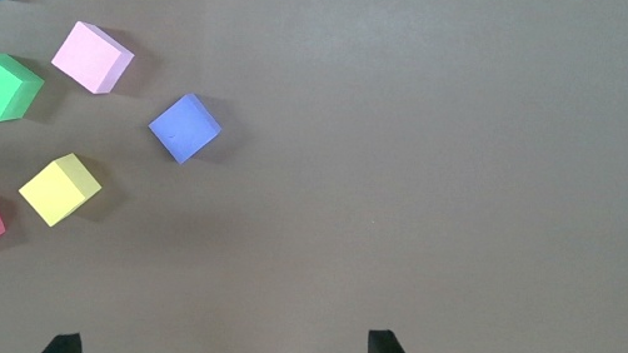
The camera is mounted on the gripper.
Input: Splitting the photo down the middle, which half would be safe to throw away if the yellow cube at pixel (64, 185) is needed, left or right?
Output: right
Input: In a per-half count of items, which half's total, right or left, does the yellow cube at pixel (64, 185) add to?
Output: left
